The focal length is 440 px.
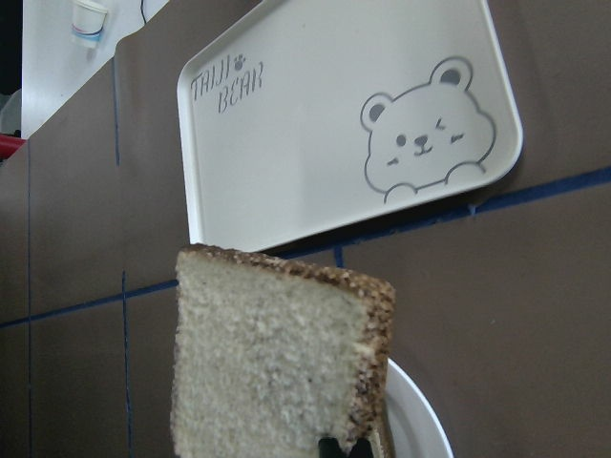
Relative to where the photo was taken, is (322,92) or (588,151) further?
(322,92)

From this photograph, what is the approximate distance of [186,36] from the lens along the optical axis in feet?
1.871

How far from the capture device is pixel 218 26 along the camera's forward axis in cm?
52.3

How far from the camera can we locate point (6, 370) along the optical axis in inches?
36.47

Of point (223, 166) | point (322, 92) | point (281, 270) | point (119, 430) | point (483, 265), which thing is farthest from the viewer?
point (119, 430)

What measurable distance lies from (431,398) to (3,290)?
1019mm

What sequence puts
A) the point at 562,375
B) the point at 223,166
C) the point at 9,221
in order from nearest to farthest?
the point at 562,375 → the point at 223,166 → the point at 9,221

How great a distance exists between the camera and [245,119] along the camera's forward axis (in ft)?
1.573

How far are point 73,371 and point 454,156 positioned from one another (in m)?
0.684

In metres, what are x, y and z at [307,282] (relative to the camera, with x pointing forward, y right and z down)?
(0.142, 0.000, 0.018)

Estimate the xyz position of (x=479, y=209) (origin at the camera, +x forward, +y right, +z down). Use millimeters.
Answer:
(303, 119, -13)

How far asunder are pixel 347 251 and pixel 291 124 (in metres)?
0.144

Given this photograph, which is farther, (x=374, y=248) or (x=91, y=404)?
(x=91, y=404)

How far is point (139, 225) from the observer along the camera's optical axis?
610 millimetres

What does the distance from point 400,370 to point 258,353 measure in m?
0.184

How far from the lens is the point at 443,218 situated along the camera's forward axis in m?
0.319

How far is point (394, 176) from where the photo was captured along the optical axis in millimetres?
347

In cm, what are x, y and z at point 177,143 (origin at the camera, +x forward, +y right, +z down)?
(56.5, -16.6, -10.8)

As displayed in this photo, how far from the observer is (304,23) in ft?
1.420

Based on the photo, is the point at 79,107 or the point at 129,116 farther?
the point at 79,107

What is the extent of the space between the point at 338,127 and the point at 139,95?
38.4cm

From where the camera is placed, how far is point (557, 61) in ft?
0.914

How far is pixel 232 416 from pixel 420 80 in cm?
28.3
